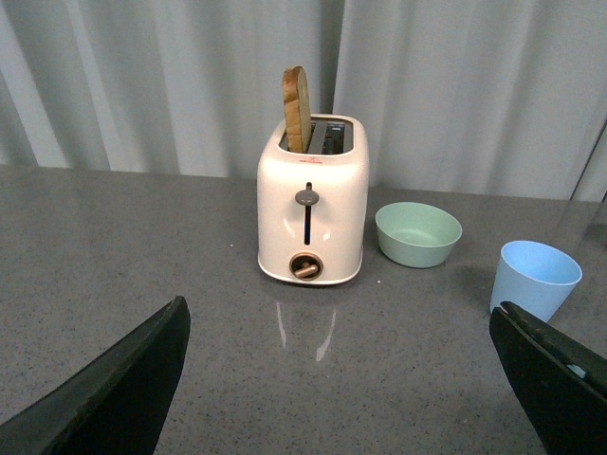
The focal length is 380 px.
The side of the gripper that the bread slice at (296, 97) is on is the left.
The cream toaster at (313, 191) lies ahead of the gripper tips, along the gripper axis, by 0.28 metres.
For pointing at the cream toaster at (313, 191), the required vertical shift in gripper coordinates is down.
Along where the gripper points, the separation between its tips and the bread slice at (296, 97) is 0.36 metres.
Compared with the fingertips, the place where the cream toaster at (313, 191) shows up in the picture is higher.
